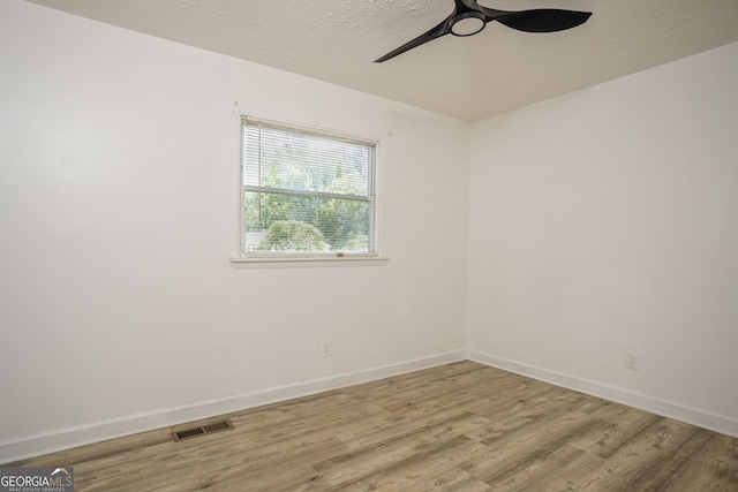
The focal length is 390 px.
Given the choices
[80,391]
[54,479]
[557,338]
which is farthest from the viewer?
[557,338]

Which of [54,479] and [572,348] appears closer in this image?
[54,479]

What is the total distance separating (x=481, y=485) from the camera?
6.58 feet

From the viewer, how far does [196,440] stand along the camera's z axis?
7.99ft

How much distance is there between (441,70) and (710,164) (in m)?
2.01

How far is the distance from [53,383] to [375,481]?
1.98 meters

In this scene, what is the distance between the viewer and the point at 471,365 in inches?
162

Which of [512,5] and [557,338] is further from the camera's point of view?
[557,338]

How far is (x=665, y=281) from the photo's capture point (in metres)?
2.90

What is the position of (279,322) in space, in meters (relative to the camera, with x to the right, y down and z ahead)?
(-0.72, 0.61, 3.11)

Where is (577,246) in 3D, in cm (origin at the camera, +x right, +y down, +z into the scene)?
(185, 0, 344)

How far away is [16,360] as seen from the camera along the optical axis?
7.29 ft

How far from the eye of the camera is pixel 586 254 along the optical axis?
3.38 meters

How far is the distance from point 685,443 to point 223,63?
159 inches

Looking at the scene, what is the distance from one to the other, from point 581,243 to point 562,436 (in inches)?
64.9

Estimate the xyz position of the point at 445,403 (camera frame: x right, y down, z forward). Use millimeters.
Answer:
(608, 1252, 3072)

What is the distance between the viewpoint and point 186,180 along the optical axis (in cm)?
272

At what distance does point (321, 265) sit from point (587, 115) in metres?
2.65

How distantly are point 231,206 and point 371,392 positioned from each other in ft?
6.26

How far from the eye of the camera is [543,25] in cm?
194

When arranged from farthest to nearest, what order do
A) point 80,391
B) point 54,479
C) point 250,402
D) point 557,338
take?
point 557,338 → point 250,402 → point 80,391 → point 54,479

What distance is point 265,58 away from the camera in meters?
2.88
